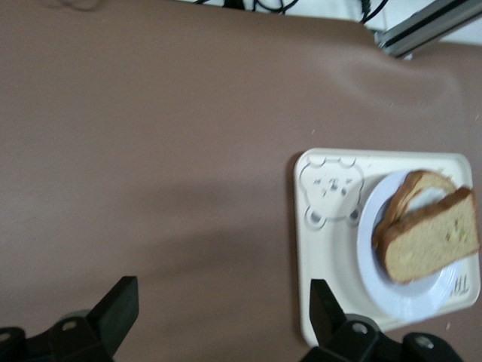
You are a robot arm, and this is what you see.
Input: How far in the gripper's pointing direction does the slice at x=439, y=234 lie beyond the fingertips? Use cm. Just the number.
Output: 25.1
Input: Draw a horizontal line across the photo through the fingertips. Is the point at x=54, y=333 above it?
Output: Nope.
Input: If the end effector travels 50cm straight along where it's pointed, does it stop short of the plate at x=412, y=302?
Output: Nope.
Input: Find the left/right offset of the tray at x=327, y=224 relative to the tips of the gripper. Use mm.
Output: right 130
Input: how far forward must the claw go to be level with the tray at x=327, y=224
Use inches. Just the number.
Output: 10.0
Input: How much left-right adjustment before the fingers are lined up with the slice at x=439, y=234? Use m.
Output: right 0.292
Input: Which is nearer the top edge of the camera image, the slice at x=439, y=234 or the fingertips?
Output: The slice at x=439, y=234.
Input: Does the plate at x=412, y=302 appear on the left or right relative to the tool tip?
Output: right
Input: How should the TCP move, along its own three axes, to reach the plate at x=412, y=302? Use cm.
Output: right 28.2, then down 15.3, then forward 29.1
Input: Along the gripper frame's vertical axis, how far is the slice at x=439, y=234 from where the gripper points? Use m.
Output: down 0.031
